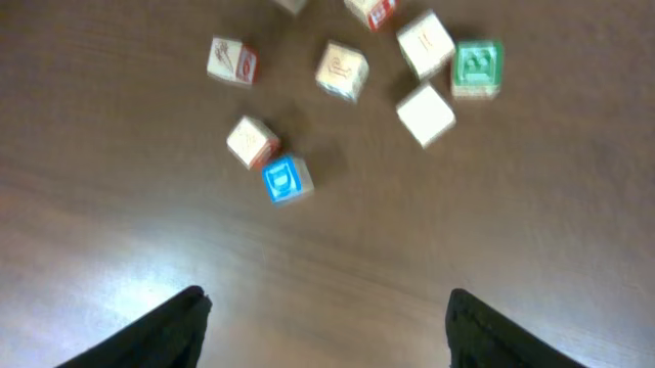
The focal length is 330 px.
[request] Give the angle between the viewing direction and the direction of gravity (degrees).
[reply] 17
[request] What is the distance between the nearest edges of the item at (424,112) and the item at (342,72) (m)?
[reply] 0.037
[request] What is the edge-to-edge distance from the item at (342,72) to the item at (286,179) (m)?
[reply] 0.059
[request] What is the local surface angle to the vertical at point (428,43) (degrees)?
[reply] 89
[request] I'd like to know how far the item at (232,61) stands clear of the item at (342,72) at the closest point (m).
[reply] 0.070
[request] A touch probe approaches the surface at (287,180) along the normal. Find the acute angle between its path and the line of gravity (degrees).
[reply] 2
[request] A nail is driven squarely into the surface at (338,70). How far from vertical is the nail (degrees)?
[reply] 1
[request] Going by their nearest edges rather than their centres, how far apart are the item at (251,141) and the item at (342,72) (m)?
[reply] 0.057
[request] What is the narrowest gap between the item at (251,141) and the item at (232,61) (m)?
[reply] 0.033
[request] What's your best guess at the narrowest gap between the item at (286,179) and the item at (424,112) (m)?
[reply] 0.087
